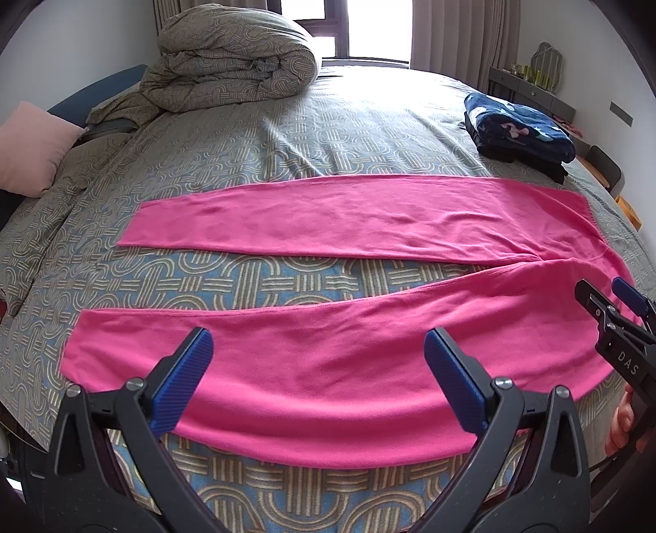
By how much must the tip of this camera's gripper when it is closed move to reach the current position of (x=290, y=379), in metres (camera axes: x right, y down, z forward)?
(-0.021, 0.056, 0.048)

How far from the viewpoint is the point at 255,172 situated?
0.379 m

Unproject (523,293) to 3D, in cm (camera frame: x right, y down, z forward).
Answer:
(22.5, 3.6, 20.7)

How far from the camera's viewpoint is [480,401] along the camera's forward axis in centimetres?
6.1

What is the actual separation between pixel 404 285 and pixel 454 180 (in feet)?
0.779

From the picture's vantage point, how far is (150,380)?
0.068 m

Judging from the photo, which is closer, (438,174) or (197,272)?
(197,272)

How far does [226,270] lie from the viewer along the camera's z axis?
10.15 inches

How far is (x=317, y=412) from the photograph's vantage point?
156mm

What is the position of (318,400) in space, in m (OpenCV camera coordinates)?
(0.001, 0.102, 0.166)

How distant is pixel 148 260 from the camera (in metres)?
0.271

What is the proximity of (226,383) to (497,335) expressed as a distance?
24.4 cm

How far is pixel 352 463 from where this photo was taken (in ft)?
0.428

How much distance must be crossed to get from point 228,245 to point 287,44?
2.200 feet

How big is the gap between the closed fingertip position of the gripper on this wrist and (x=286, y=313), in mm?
89

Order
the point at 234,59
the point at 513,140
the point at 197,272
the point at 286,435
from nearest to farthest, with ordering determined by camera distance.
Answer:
1. the point at 286,435
2. the point at 197,272
3. the point at 513,140
4. the point at 234,59

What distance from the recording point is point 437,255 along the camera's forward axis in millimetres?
253

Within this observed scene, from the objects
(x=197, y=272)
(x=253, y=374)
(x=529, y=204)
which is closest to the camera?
(x=253, y=374)

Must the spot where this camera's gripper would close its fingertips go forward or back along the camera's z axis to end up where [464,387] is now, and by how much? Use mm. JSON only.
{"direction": "back", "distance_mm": 58}

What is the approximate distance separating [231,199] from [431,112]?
1.977 feet

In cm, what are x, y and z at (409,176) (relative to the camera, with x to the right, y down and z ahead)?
(14.2, -13.2, 35.8)

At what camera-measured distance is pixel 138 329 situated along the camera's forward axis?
20.4 centimetres

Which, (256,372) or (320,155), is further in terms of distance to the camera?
(320,155)

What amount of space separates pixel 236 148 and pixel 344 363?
44.1 cm

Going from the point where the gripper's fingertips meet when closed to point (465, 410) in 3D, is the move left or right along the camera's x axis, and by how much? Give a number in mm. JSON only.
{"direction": "right", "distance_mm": 54}

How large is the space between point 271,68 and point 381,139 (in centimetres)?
46.9

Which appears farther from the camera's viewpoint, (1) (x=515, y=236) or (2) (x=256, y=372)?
(1) (x=515, y=236)
